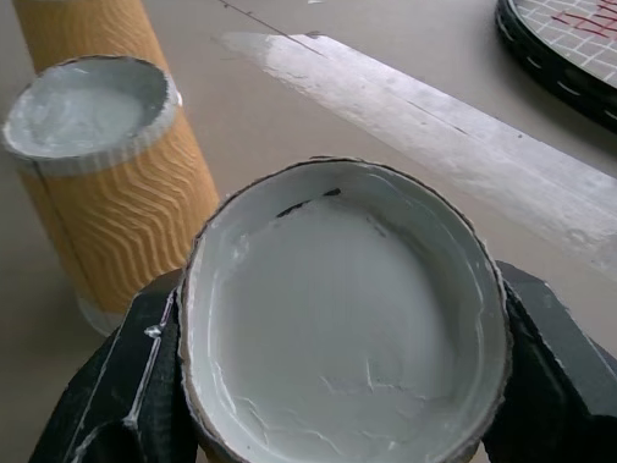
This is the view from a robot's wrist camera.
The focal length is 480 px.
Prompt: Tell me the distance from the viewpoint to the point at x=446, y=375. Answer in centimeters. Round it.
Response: 7cm

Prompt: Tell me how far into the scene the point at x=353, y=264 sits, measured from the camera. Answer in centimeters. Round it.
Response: 8cm

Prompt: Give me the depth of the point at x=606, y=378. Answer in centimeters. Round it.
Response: 6cm

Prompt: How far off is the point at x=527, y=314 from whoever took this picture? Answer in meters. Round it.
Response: 0.07m

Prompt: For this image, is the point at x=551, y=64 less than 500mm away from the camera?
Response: yes

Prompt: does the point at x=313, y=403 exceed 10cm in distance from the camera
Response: no

